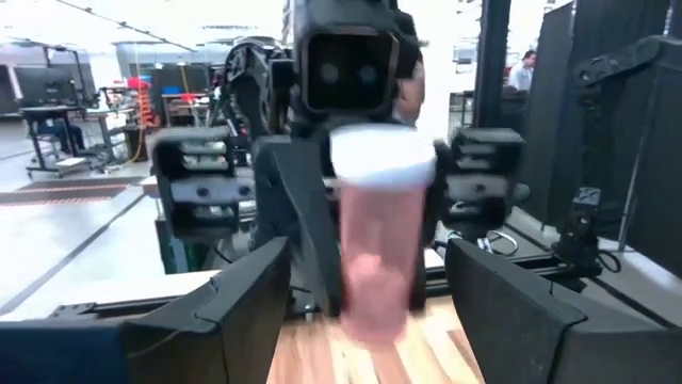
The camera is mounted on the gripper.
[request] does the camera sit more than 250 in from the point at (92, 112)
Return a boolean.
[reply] False
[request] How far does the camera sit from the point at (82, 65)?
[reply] Approximately 433.3 cm
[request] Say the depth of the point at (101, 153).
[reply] Approximately 487.6 cm
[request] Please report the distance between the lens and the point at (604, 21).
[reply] Approximately 218.5 cm
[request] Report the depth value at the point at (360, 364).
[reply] Approximately 49.4 cm
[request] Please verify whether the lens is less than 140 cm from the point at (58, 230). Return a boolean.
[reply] False
